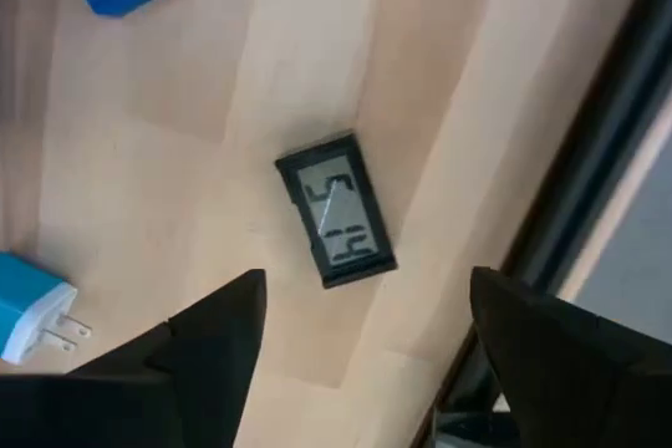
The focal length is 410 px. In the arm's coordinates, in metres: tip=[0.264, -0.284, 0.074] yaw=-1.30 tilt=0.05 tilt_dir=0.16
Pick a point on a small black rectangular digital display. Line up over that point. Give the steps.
Small black rectangular digital display: at (337, 210)
Where the gripper would land: (362, 213)
Gap right in the image ≈ -0.010 m
Gap up in the image ≈ 0.001 m
Image right, in the arm's axes = (cos(yaw), sin(yaw)) = (cos(-1.30), sin(-1.30)) = (0.267, -0.964)
Image up, in the arm's axes = (-sin(yaw), cos(yaw)) = (0.964, 0.267)
Move = gap right * image right + gap up * image up = -0.010 * (0.267, -0.964) + 0.001 * (0.964, 0.267) = (-0.002, 0.010) m
Goal = tip + move = (0.264, -0.284) + (-0.002, 0.010) = (0.262, -0.274) m
Distance to move = sqrt((-0.002)^2 + 0.010^2) = 0.010 m
Lined up before moving (within 0.02 m)? 0.010 < 0.02, so yes
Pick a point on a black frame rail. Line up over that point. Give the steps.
Black frame rail: at (590, 176)
Where the gripper would land: (362, 213)
Gap right in the image ≈ 0.098 m
Gap up in the image ≈ 0.015 m
Image right, in the arm's axes = (cos(yaw), sin(yaw)) = (cos(-1.30), sin(-1.30)) = (0.267, -0.964)
Image up, in the arm's axes = (-sin(yaw), cos(yaw)) = (0.964, 0.267)
Move = gap right * image right + gap up * image up = 0.098 * (0.267, -0.964) + 0.015 * (0.964, 0.267) = (0.041, -0.090) m
Goal = tip + move = (0.264, -0.284) + (0.041, -0.090) = (0.305, -0.374) m
Distance to move = sqrt(0.041^2 + (-0.090)^2) = 0.099 m
Lined up before moving (within 0.02 m)? 0.099 >= 0.02, so no
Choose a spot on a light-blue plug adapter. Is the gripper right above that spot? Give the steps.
Light-blue plug adapter: at (4, 305)
Where the gripper would land: (362, 213)
Gap right in the image ≈ -0.154 m
Gap up in the image ≈ -0.037 m
Image right, in the arm's axes = (cos(yaw), sin(yaw)) = (cos(-1.30), sin(-1.30)) = (0.267, -0.964)
Image up, in the arm's axes = (-sin(yaw), cos(yaw)) = (0.964, 0.267)
Move = gap right * image right + gap up * image up = -0.154 * (0.267, -0.964) + (-0.037) * (0.964, 0.267) = (-0.077, 0.139) m
Goal = tip + move = (0.264, -0.284) + (-0.077, 0.139) = (0.187, -0.145) m
Distance to move = sqrt((-0.077)^2 + 0.139^2) = 0.159 m
Lined up (within 0.02 m)? 0.159 >= 0.02, so no
